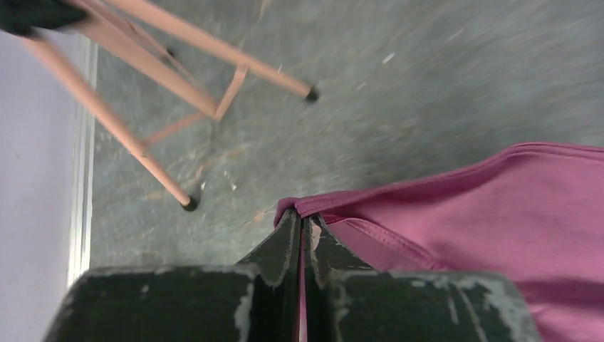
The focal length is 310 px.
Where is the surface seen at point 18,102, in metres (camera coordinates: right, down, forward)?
(-0.420, -0.101, 0.444)

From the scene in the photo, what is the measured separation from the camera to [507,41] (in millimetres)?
415

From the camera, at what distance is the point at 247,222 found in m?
0.436

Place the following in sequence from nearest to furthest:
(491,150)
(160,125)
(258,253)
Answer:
(258,253) → (491,150) → (160,125)

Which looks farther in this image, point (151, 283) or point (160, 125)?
point (160, 125)

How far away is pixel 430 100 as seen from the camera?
0.421 metres

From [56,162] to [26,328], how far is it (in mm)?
250

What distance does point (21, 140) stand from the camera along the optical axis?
1.464 ft

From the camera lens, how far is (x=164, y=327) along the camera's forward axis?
1.17 inches

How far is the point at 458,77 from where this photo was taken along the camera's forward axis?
0.419 meters

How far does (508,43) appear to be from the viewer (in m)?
0.415

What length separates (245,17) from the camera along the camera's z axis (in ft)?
1.546

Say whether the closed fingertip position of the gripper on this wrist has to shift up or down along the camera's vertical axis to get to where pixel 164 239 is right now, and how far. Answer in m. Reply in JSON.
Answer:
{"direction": "down", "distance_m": 0.080}

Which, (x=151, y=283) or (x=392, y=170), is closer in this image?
(x=151, y=283)

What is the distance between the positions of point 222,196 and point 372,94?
25.9 cm

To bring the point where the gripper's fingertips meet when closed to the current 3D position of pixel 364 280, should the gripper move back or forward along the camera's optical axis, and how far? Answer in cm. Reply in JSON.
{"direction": "back", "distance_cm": 11.7}

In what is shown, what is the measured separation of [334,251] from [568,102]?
469mm

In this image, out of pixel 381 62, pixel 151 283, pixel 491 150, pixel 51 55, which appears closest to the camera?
pixel 151 283

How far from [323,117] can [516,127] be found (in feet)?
0.841

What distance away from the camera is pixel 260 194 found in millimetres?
438

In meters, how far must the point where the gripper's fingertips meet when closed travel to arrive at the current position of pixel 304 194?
0.281

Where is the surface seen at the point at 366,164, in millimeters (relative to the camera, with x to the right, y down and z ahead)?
(82, -10, 423)

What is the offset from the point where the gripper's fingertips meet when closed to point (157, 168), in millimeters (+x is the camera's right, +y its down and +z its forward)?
(-161, -22, 184)

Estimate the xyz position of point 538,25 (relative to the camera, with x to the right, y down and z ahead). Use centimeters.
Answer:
(31.4, -19.9, 41.2)

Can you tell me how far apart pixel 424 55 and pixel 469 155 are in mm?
151

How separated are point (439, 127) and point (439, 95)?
44 mm

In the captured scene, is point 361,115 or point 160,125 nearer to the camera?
point 361,115
